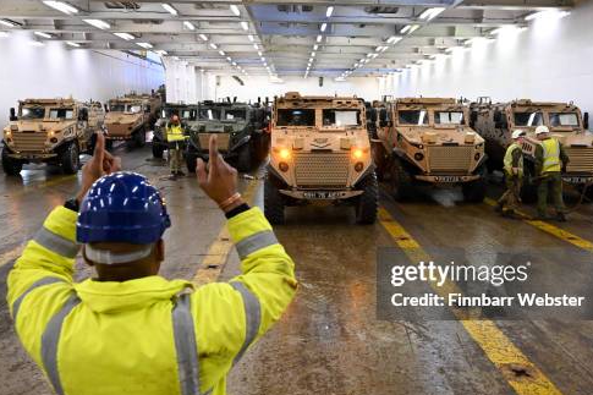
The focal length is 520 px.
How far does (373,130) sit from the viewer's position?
1011 centimetres

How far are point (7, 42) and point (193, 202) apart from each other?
453 inches

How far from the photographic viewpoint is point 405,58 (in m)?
26.3

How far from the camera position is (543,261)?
624 centimetres

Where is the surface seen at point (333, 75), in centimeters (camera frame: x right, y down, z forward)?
(275, -913, 3909)

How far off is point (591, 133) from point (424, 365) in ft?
30.1

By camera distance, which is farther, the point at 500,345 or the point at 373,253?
the point at 373,253

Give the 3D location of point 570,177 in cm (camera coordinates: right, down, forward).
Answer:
(535, -38, 1009)

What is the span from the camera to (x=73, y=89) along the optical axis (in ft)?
72.8

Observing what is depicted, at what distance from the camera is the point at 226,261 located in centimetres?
619

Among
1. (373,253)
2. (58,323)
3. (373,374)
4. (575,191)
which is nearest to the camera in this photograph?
(58,323)

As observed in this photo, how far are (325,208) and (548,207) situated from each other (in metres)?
4.34

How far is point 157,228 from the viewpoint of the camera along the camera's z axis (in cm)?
136

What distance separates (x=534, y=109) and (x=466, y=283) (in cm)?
762

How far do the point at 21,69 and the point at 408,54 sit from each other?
16200 mm

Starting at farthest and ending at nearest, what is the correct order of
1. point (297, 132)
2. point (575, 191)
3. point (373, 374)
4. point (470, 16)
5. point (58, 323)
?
1. point (470, 16)
2. point (575, 191)
3. point (297, 132)
4. point (373, 374)
5. point (58, 323)

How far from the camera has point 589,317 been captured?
4.54 meters

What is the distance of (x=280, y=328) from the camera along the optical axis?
430 cm

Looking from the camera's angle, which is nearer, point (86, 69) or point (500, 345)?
point (500, 345)

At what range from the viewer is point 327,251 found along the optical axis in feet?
22.0

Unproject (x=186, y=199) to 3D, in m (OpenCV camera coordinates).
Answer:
(-2.18, 0.05, 10.46)

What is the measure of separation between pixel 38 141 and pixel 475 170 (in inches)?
423

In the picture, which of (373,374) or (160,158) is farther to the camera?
(160,158)
